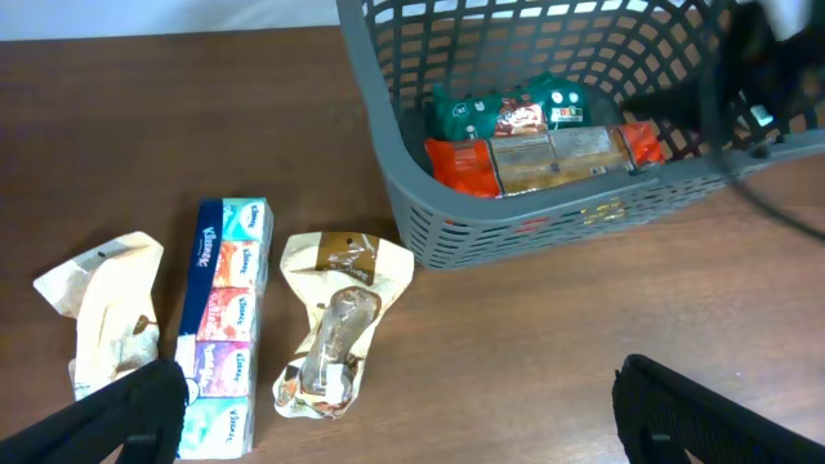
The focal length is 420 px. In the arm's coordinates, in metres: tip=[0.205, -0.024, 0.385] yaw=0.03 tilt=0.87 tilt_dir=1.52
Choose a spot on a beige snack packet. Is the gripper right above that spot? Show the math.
Beige snack packet: at (348, 270)
Spot straight below the gripper: (377, 407)
Gap right in the image ≈ -0.038 m
Gap up in the image ≈ 0.140 m
Image right, in the arm's axes = (cos(yaw), sin(yaw)) = (cos(0.03), sin(0.03)) = (1.000, 0.030)
Image up, in the arm's axes = (-sin(yaw), cos(yaw)) = (-0.030, 1.000)
Move = gap right * image right + gap up * image up = -0.038 * (1.000, 0.030) + 0.140 * (-0.030, 1.000) = (-0.042, 0.139) m
New position = tip + move = (0.205, -0.024) + (-0.042, 0.139) = (0.163, 0.115) m
Length of the move = sqrt((-0.042)^2 + 0.139^2) = 0.145 m
Lined up (within 0.02 m)? 0.145 >= 0.02, so no
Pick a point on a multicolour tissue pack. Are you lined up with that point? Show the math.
Multicolour tissue pack: at (215, 349)
Spot straight below the gripper: (377, 407)
Gap right in the image ≈ -0.162 m
Gap up in the image ≈ 0.050 m
Image right, in the arm's axes = (cos(yaw), sin(yaw)) = (cos(0.03), sin(0.03)) = (1.000, 0.030)
Image up, in the arm's axes = (-sin(yaw), cos(yaw)) = (-0.030, 1.000)
Move = gap right * image right + gap up * image up = -0.162 * (1.000, 0.030) + 0.050 * (-0.030, 1.000) = (-0.164, 0.045) m
New position = tip + move = (0.205, -0.024) + (-0.164, 0.045) = (0.041, 0.021) m
Length of the move = sqrt((-0.164)^2 + 0.045^2) = 0.170 m
Lined up (within 0.02 m)? 0.170 >= 0.02, so no
